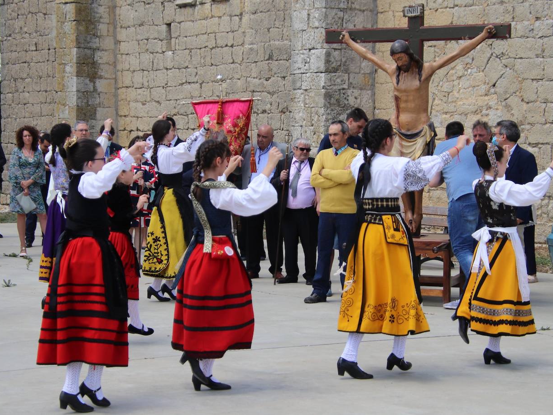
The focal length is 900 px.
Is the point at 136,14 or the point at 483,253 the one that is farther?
the point at 136,14

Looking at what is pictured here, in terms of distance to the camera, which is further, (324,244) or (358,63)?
(358,63)

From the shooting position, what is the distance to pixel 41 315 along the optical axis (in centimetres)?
775

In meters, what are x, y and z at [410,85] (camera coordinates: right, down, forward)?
(1.22, -1.12, 8.23)

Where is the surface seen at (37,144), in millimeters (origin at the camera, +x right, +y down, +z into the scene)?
(-3268, -863, 12278)

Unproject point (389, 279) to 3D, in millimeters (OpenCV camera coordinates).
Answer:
(693, 441, 5515)

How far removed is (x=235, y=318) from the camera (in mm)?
5114

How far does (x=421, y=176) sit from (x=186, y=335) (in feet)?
5.63

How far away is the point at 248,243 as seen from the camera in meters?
9.88

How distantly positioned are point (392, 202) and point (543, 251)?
620 cm

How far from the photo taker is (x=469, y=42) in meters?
7.97

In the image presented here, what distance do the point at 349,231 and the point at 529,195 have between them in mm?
2680

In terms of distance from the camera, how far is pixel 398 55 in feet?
26.4

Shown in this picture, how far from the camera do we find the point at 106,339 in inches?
190

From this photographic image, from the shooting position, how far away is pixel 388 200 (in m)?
5.64

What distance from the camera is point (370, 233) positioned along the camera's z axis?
18.4ft

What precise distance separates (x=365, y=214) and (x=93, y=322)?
1857 millimetres

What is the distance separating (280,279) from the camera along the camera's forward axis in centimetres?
964

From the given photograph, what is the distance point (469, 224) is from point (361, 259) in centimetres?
245

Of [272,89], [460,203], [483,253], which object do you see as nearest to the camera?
[483,253]

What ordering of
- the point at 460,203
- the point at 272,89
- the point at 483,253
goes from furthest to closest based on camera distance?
the point at 272,89 > the point at 460,203 > the point at 483,253

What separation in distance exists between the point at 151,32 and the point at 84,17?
151cm

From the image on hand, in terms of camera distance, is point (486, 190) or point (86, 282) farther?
point (486, 190)
